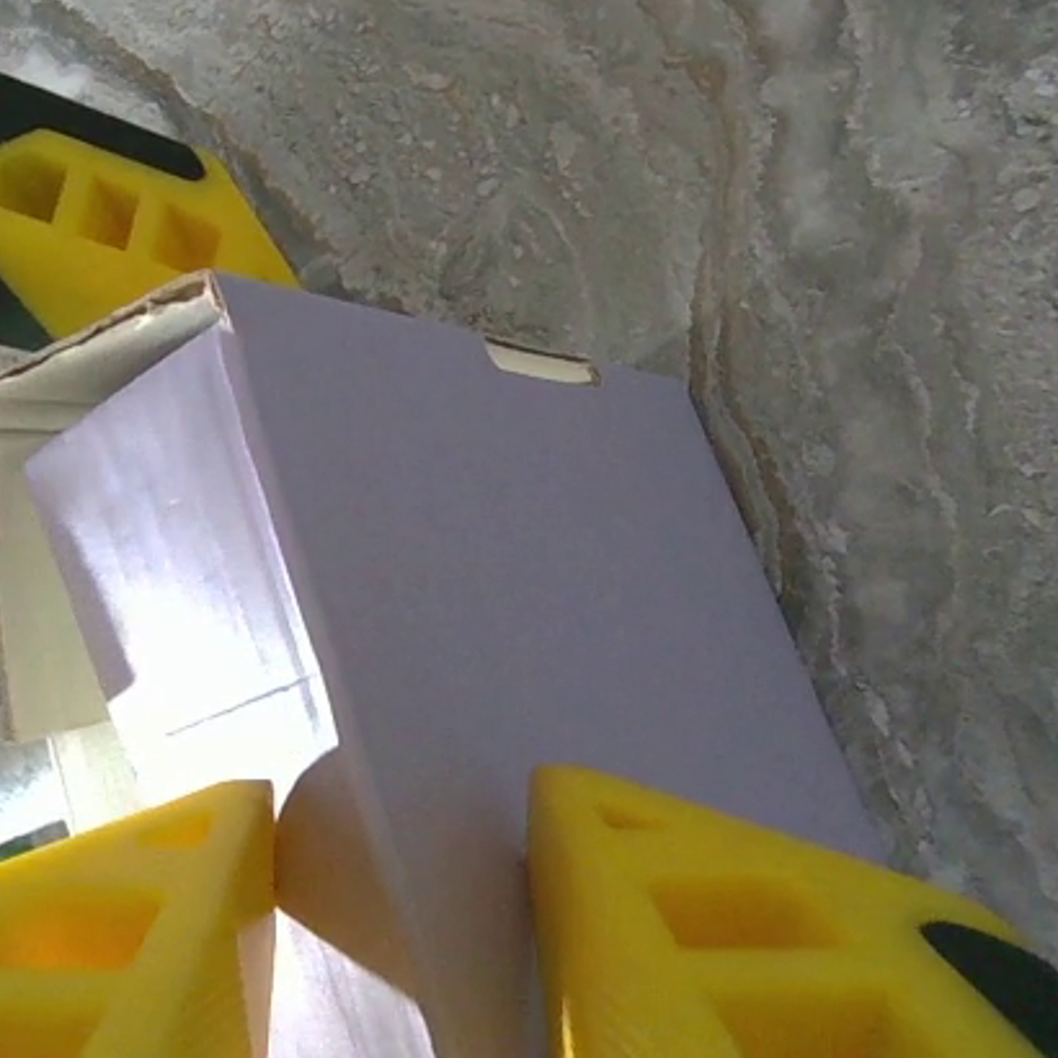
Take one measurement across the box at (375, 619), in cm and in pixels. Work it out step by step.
Real size: about 7.2 cm
Edges: (231, 279), (538, 1003)
Size in pixels = sqrt((538 - 231)^2 + (1003 - 279)^2) = 786 px
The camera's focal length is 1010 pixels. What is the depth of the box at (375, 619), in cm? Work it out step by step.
Distance = focal length * real size / size in pixels = 1010 * 7.2 / 786 = 9.3 cm
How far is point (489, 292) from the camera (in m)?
0.239
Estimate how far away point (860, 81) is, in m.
0.193
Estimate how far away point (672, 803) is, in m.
0.082
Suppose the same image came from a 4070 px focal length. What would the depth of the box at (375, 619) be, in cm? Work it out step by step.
Distance = focal length * real size / size in pixels = 4070 * 7.2 / 786 = 37.3 cm
